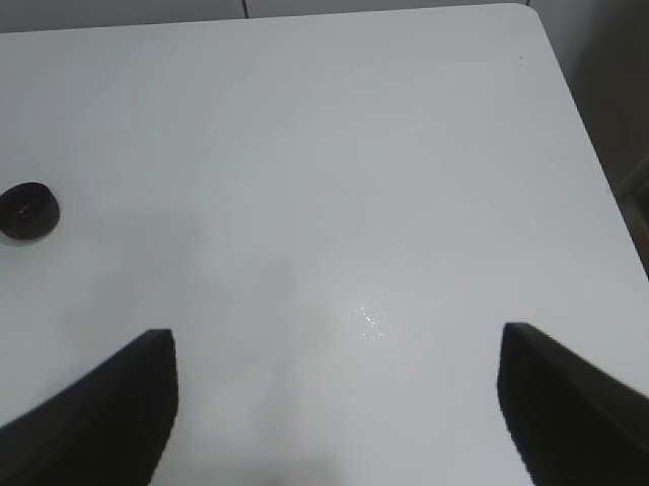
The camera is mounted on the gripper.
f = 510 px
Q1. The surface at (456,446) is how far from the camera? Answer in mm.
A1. 330 millimeters

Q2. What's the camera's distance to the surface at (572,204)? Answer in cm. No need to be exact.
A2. 44 centimeters

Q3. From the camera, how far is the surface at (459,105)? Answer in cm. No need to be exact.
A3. 51 centimeters

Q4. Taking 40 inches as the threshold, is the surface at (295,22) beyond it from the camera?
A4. no

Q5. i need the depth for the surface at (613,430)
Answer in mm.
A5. 76 millimeters

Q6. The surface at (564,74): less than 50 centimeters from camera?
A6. no

